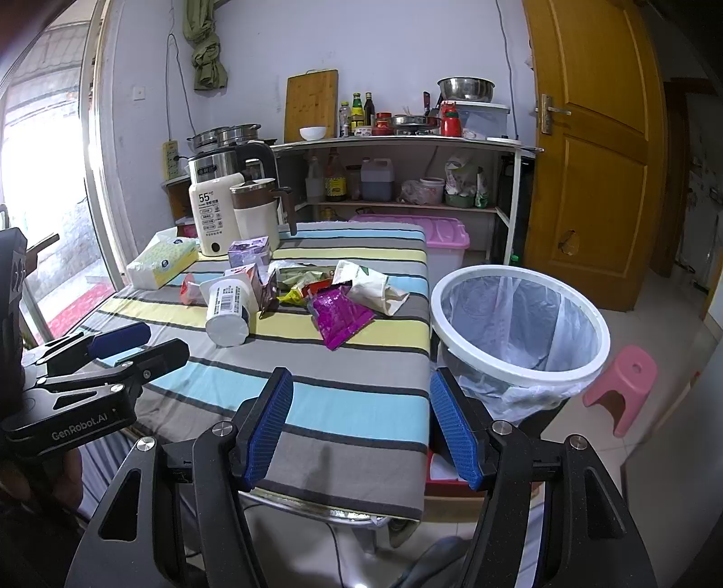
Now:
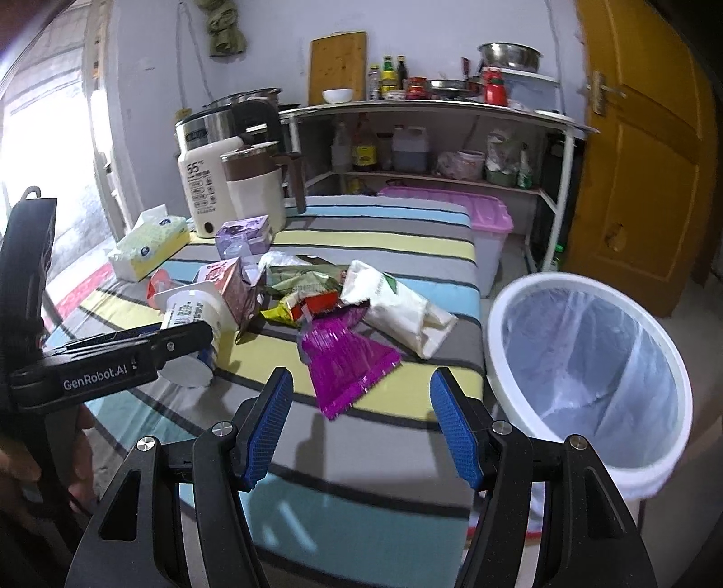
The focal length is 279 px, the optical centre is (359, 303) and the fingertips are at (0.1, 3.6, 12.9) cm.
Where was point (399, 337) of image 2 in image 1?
[371, 303]
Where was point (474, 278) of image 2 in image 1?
[424, 273]
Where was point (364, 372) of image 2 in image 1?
[351, 322]
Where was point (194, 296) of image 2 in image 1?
[232, 282]
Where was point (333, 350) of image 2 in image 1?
[332, 307]
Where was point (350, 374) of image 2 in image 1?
[343, 322]
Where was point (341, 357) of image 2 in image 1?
[337, 312]
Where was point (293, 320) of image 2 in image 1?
[301, 298]
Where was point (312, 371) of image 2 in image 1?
[319, 321]
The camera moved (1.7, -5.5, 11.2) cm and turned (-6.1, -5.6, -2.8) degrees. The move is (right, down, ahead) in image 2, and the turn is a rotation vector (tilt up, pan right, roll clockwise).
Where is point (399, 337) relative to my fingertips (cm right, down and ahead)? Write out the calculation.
Match in image 1: (371, 303)
Lens distortion: small
With the camera's turn undone = (371, 303) rotated by (6.1, 5.6, 2.8) degrees = (399, 274)
Shift in y = 274 - 337 = -63 px
Pixels from centre = 274 - 303 = -29 px
Depth = (focal length * move down - pixels from centre * move ahead) / shift = (279 * (-5.5) - (-29) * 11.2) / (-63) = (-1534.5 - (-324.8)) / (-63) = -1209.7 / (-63) = 19.2 cm
Right of the camera = (x - centre x) * depth / focal length = (399 - 359) * 19.2 / 279 = 2.8 cm
Down from the camera = (y - centre y) * depth / focal length = (337 - 303) * 19.2 / 279 = 2.3 cm
From the fingertips = (right, down, depth) - fingertips = (2.8, 2.3, 19.2) - (0.1, 3.6, 12.9) = (2.7, -1.3, 6.3) cm
If I closed now, would that point be between the fingertips? no
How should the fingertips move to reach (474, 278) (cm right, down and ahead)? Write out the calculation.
Match in image 1: (424, 273)
Lens distortion: small
With the camera's turn undone = (424, 273) rotated by (6.1, 5.6, 2.8) degrees = (457, 245)
Shift in y = 245 - 278 = -33 px
Pixels from centre = 245 - 303 = -58 px
Depth = (focal length * move down - pixels from centre * move ahead) / shift = (279 * (-5.5) - (-58) * 11.2) / (-33) = (-1534.5 - (-649.6)) / (-33) = -884.9 / (-33) = 26.8 cm
Right of the camera: about 11.8 cm
Down from the camera: about -2.6 cm
From the fingertips = (right, down, depth) - fingertips = (11.8, -2.6, 26.8) - (0.1, 3.6, 12.9) = (11.7, -6.2, 13.9) cm
If I closed now, would that point be between the fingertips? no
